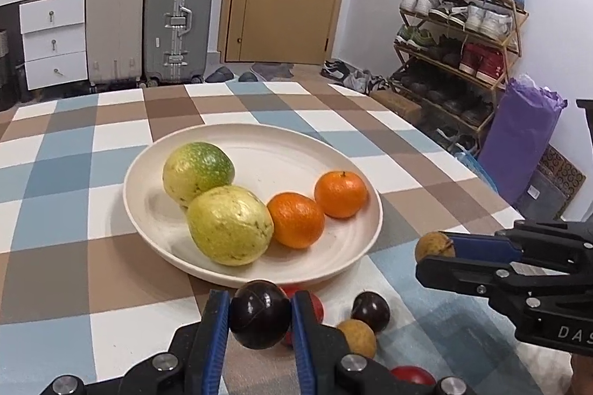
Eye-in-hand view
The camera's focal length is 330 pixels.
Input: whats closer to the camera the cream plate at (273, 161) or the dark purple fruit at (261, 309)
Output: The dark purple fruit, it seems.
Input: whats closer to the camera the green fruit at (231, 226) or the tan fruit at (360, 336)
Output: The tan fruit, it seems.
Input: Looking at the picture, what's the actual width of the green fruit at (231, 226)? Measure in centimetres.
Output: I'd put it at 5.7 cm.
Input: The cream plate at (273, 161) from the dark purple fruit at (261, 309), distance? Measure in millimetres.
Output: I'd say 280 mm.
